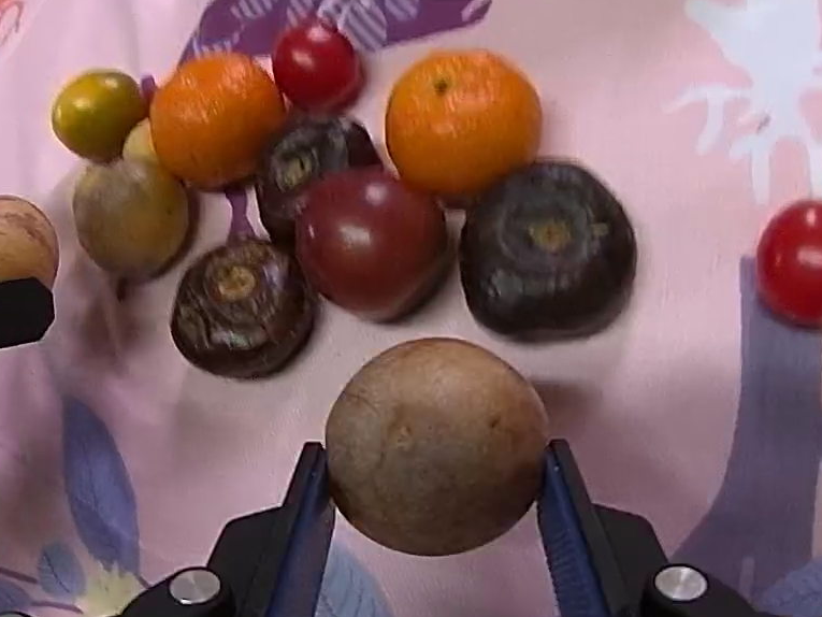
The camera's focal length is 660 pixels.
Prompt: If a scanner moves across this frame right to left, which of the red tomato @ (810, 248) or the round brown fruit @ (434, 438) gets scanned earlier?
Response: The red tomato.

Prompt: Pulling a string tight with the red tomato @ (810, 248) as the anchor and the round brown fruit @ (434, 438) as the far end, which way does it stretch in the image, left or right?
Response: Left.

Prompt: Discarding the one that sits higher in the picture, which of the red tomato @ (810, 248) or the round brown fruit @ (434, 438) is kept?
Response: The round brown fruit.

